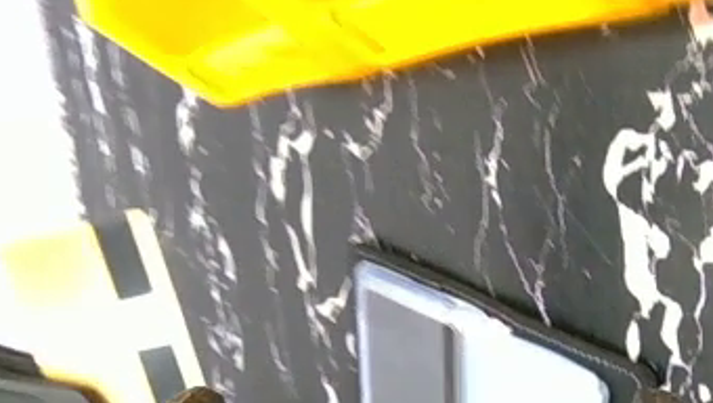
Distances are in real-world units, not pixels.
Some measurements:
- point x=594, y=347 → point x=474, y=336 length: 4.9 cm
- point x=529, y=389 → point x=36, y=74 length: 56.8 cm
- point x=206, y=322 → point x=133, y=154 length: 12.4 cm
- sensor-to-point x=36, y=74 distance: 74.3 cm
- closer one (point x=133, y=154, point x=474, y=336): Point x=474, y=336
